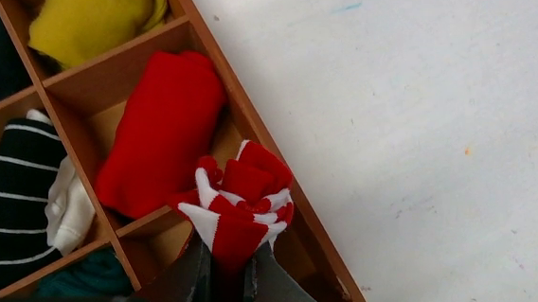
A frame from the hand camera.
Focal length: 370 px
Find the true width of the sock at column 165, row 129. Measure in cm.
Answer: 4.6 centimetres.
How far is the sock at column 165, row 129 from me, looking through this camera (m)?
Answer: 0.183 metres.
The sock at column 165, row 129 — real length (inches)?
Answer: 3.5 inches.
